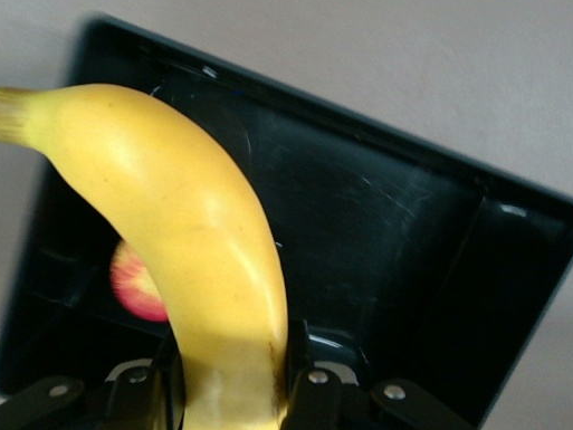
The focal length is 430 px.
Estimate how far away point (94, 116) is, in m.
0.12
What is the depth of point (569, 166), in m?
0.36
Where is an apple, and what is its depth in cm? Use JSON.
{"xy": [132, 284], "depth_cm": 29.4}
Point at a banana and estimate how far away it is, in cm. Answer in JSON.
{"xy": [136, 159], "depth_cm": 11.7}
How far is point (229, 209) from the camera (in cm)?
12.1
